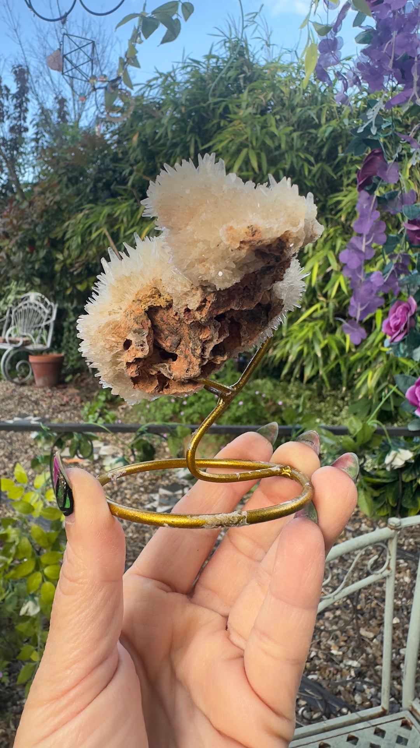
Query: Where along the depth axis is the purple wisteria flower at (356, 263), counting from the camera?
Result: 60 cm
